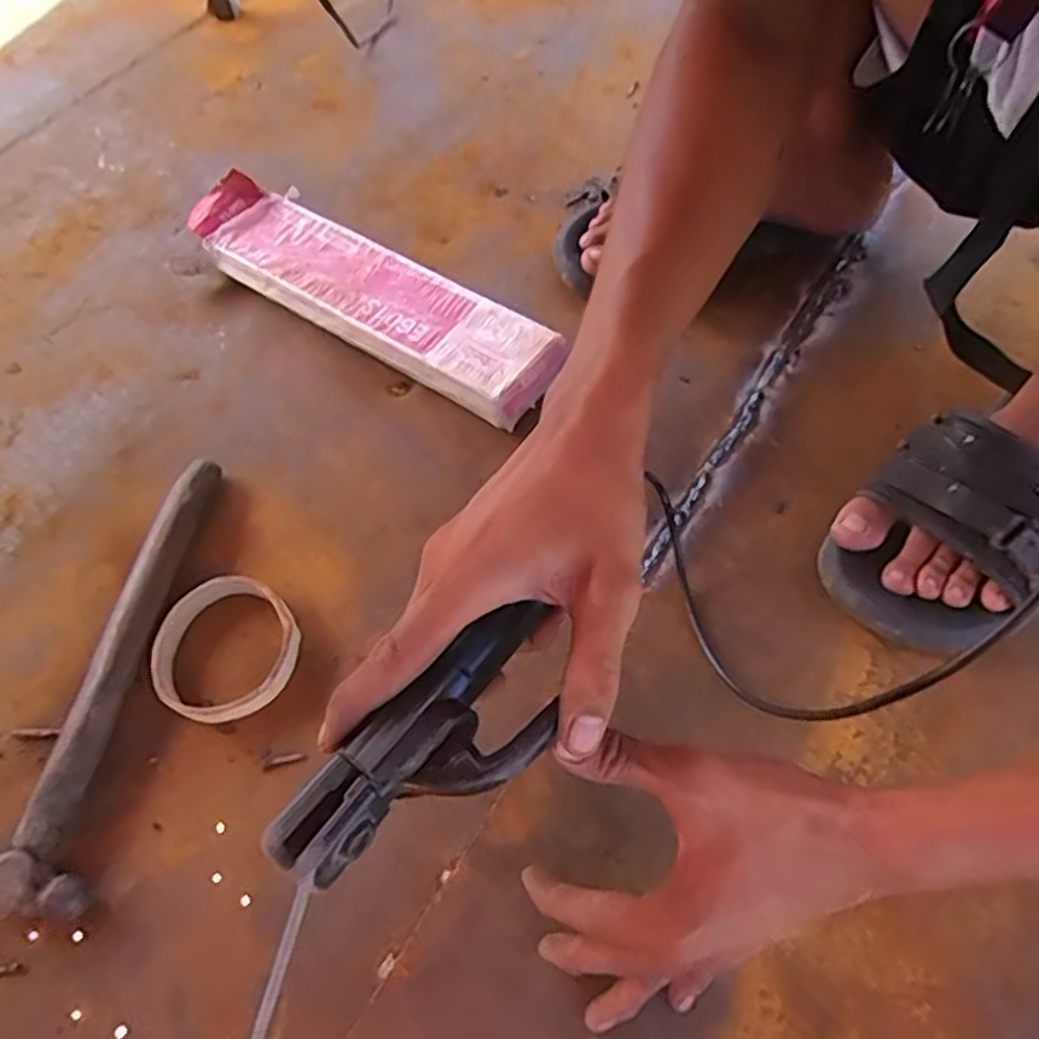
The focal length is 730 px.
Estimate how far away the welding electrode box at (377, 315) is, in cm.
58.4
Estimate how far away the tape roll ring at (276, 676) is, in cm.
45.6
